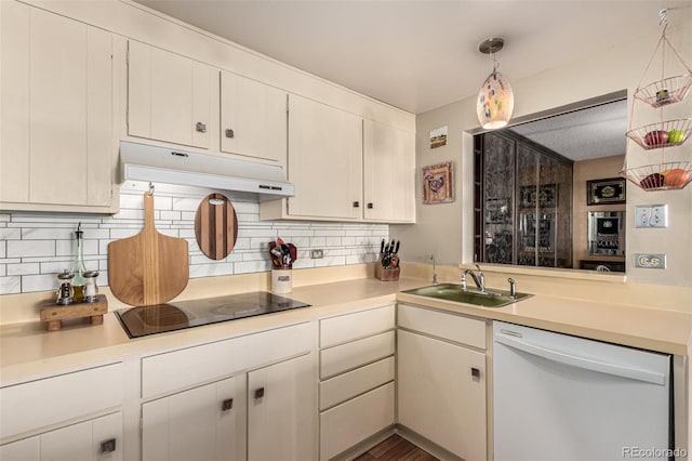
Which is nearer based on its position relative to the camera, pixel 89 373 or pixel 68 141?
pixel 89 373

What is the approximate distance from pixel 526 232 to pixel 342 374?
204cm

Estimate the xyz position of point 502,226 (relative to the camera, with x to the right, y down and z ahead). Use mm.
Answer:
(1270, -31, 2646)

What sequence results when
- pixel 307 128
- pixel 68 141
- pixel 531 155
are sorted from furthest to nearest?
pixel 531 155 > pixel 307 128 > pixel 68 141

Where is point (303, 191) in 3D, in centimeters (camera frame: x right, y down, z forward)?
(-26, -24, 201)

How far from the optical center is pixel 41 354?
105cm

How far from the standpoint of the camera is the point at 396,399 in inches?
80.7

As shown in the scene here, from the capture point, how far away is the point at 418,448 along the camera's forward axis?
1949mm

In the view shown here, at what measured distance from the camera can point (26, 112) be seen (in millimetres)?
1224

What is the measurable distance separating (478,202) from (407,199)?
21.6 inches

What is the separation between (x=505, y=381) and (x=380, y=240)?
155cm

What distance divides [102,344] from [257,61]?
1.56m

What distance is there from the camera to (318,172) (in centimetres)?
209

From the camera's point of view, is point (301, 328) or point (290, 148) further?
point (290, 148)

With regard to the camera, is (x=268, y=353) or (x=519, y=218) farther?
(x=519, y=218)

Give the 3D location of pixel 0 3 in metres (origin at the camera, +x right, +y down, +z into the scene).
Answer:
(-1.26, -0.82, 1.18)

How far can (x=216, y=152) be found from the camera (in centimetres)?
168

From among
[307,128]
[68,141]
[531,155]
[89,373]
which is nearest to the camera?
[89,373]

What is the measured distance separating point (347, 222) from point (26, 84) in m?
1.76

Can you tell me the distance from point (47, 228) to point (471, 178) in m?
2.55

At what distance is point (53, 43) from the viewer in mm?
1272

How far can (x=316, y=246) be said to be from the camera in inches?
95.8

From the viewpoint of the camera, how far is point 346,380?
1.79 meters
